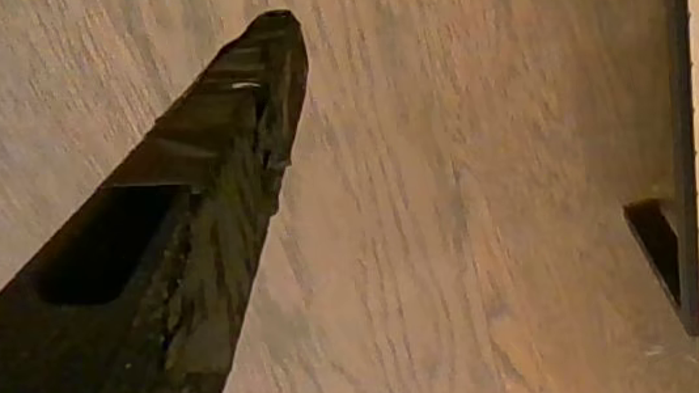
<question>How far off is pixel (399, 387) from whoever took this picture? Tell me briefly.</question>
<answer>Maybe 560mm.</answer>
<question>I need the actual distance from pixel (399, 387) to pixel (106, 218), not the on-screen one. Tell me briefly.</question>
<answer>Roughly 484mm.</answer>
<question>What depth does the camera see pixel (233, 184) at? Tell me briefly.</question>
<answer>104mm.</answer>
<question>How big is the depth gap between pixel (295, 370) and pixel (119, 345)? Tell me briefly.</question>
<answer>Just about 465mm.</answer>
<question>Seen from the camera, which is farther off, pixel (365, 98) or pixel (106, 218)? Tell me briefly.</question>
<answer>That would be pixel (365, 98).</answer>
<question>what depth is pixel (382, 140) at
Tell me briefly.</question>
<answer>About 457mm.</answer>
<question>Any idea how far pixel (233, 184) is from pixel (382, 140)? Tell me briefly.</question>
<answer>About 355mm.</answer>
<question>How far would I have to move to get from pixel (119, 345) to pixel (295, 370) in a straight line? Tell me briefly.</question>
<answer>My estimate is 474mm.</answer>
